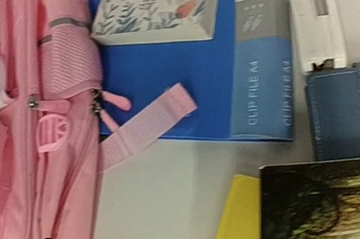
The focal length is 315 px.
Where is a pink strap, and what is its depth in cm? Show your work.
Location: (147, 121)
Edges: (134, 116), (154, 142)
Size in the image = √((154 - 134)² + (142 - 116)²) = 33 px
Real size ≈ 3.0 cm
Depth = focal length · real size / size in the image = 315 · 3.0 / 33 = 28.6 cm
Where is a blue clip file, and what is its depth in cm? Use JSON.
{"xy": [252, 59], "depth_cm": 25.2}
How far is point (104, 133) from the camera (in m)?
0.29
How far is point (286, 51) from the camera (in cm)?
24.4
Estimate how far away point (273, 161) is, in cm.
23.2
